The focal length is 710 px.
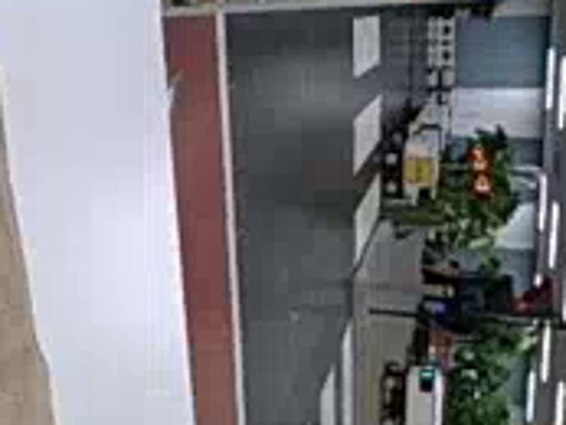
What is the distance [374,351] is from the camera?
7.93 m

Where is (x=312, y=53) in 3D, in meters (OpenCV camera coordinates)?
(0.203, -1.110, 4.921)

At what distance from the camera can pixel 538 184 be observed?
35.531 ft

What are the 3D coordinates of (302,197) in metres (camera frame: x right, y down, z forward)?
(0.129, -0.103, 4.780)

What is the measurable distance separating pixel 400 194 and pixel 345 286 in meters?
2.77

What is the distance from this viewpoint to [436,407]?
8603 mm

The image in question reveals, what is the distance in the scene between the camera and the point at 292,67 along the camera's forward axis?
4.40 m

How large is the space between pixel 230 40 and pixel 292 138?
127.6cm

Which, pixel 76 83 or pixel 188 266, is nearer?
pixel 76 83

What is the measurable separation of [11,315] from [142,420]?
0.733 feet

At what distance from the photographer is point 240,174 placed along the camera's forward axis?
3.49m

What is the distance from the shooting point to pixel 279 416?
4.38m

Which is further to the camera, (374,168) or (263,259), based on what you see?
(374,168)

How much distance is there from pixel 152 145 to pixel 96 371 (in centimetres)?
19.5

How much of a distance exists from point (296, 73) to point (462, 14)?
24.534ft

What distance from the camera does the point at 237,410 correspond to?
3.56 metres

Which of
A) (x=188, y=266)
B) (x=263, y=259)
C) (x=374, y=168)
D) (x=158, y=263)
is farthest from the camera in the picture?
(x=374, y=168)

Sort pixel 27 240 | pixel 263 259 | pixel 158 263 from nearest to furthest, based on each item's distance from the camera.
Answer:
pixel 27 240 < pixel 158 263 < pixel 263 259

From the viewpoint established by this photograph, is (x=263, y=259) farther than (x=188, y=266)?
Yes

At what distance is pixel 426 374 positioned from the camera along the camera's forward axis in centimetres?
862.7

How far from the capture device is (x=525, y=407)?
1007.6 cm

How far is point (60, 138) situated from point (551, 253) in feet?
35.34

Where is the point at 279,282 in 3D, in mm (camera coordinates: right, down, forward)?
(-22, 419, 4283)
